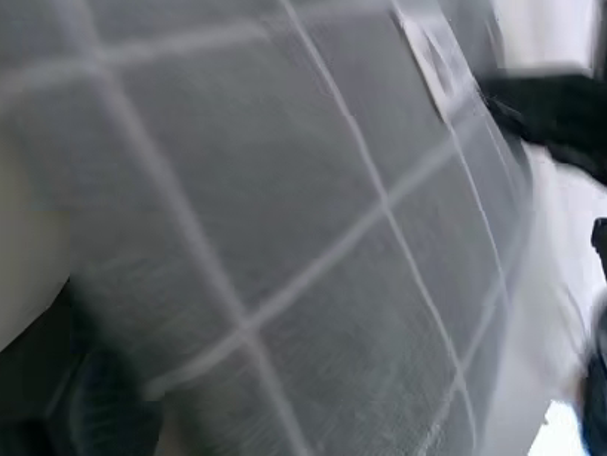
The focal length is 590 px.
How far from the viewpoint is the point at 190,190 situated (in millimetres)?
75

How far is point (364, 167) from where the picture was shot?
0.364 feet

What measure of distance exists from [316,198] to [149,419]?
0.041 meters

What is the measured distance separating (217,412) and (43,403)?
2.1cm

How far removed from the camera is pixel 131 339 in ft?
0.239

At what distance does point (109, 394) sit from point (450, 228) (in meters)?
0.092

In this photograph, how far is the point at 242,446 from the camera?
78mm

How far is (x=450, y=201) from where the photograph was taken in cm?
14.3

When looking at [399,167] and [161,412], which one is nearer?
[161,412]

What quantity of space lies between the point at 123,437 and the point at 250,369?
0.056 ft

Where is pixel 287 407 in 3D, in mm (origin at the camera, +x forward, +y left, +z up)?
(83, 2, -25)

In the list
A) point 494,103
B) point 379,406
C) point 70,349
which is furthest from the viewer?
point 494,103

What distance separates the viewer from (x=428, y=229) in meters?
0.129

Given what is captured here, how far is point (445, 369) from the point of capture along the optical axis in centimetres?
12.0

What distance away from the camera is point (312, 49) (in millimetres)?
105

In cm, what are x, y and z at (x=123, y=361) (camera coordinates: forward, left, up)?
(7.3, 2.1, -1.6)

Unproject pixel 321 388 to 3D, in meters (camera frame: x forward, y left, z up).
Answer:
(0.085, -0.003, -0.023)

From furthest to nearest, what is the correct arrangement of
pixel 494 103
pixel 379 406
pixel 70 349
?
pixel 494 103 → pixel 379 406 → pixel 70 349

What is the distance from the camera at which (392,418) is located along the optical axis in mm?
100

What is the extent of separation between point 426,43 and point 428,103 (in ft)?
0.060

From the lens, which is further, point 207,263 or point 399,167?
point 399,167

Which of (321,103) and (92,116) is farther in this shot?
(321,103)
